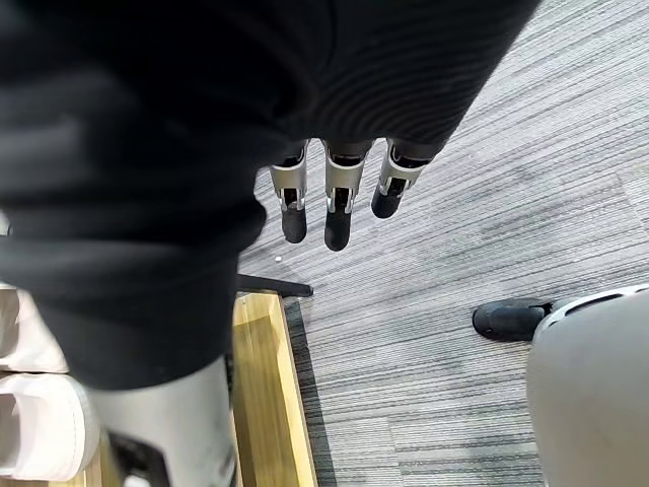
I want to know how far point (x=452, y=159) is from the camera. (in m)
0.589 m.
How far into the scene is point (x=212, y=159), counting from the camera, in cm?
4.6 cm.
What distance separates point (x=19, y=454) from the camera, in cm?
30.1 cm.
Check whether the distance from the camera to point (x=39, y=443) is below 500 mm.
Yes.
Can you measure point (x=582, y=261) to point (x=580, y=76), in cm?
31.3 cm.
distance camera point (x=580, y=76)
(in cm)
50.4 cm.
